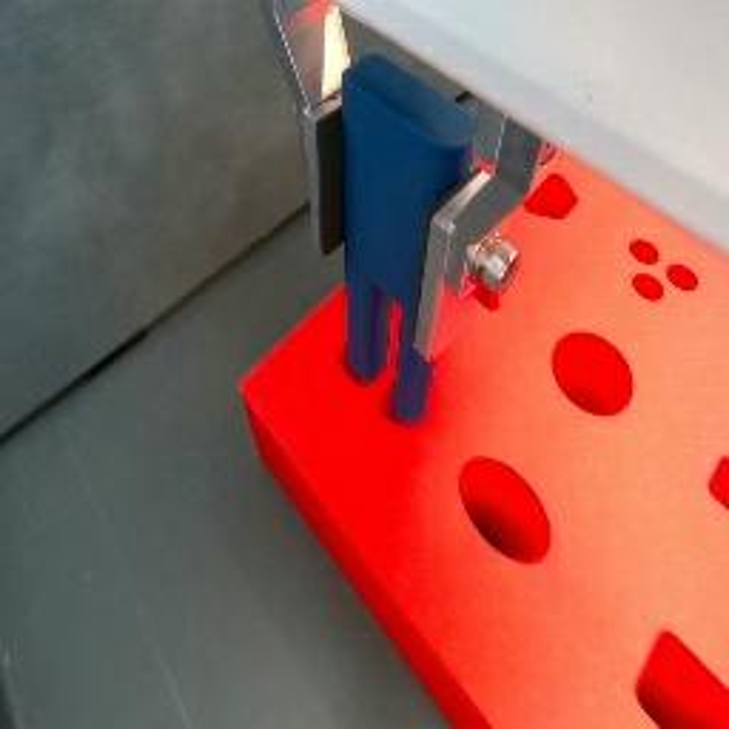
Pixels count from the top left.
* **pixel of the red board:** <570, 471>
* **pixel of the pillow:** No pillow in view
